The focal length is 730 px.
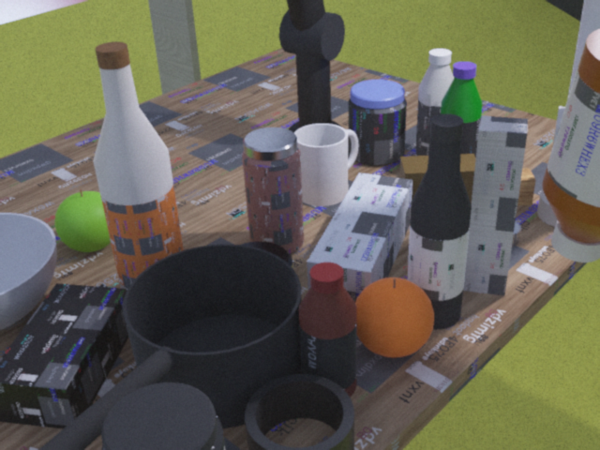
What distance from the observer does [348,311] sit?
0.659 m

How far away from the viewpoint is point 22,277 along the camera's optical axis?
0.879 meters

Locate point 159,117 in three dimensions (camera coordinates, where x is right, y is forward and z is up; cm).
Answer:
(-24.6, 129.0, 18.9)

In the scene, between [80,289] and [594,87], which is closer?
[594,87]

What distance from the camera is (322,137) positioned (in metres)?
1.035

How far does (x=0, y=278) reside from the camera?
88.5 centimetres

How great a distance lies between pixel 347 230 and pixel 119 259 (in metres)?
0.255

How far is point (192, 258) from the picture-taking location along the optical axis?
0.771 meters

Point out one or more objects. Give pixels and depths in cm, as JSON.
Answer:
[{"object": "bottle", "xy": [329, 328], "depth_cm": 65.3}, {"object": "box", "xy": [62, 355], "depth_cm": 69.6}, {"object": "jar", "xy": [274, 187], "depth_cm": 85.4}]

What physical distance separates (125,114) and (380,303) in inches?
12.15

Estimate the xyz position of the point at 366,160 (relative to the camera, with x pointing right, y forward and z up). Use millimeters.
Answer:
(99, 1098, 96)

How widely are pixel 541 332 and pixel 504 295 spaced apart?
1.430m

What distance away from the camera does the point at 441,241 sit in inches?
28.61

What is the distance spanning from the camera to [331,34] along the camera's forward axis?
3.411 ft

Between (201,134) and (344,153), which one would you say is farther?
(201,134)

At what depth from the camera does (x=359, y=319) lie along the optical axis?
73.0cm

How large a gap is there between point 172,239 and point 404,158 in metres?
0.346
